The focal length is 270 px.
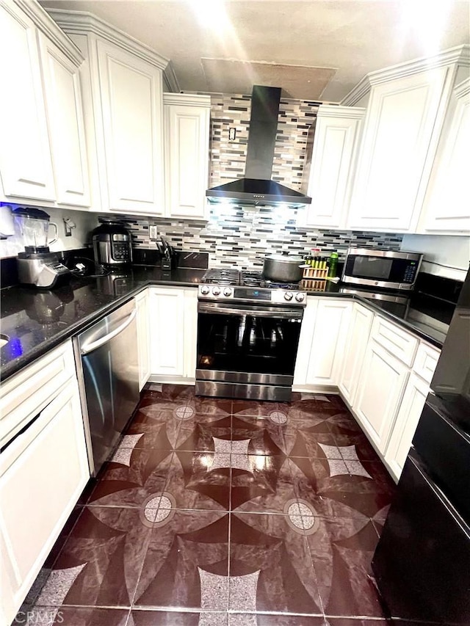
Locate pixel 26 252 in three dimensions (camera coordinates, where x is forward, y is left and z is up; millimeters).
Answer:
(1503, 1180, 341)

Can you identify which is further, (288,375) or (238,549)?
(288,375)

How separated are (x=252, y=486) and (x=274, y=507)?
0.50 ft

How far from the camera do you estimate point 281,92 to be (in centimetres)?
214

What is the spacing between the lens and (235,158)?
2367 millimetres

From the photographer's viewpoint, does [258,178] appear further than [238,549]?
Yes

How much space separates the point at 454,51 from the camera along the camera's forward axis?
5.12 feet

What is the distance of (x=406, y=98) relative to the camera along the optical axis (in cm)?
179

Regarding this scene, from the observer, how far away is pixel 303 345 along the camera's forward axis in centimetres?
220

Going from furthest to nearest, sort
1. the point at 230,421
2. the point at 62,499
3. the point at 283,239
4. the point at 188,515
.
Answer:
the point at 283,239, the point at 230,421, the point at 188,515, the point at 62,499

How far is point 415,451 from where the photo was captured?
2.92ft

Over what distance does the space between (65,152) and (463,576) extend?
2401mm

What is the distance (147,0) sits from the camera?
133 cm

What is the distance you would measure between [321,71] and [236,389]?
2397 millimetres

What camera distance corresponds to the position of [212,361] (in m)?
2.19

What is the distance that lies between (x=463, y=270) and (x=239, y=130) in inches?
81.0

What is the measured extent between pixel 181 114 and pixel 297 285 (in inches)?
62.6

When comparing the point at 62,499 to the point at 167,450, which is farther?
the point at 167,450

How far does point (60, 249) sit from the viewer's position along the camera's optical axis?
76.6 inches

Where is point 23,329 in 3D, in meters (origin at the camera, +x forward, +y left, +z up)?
(1.02, 0.81, -0.06)

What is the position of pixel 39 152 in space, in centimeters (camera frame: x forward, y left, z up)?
(133, 98, 81)

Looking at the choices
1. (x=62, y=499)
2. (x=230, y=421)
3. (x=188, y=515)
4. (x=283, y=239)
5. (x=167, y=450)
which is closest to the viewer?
(x=62, y=499)

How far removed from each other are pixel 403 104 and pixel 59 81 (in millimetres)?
2143
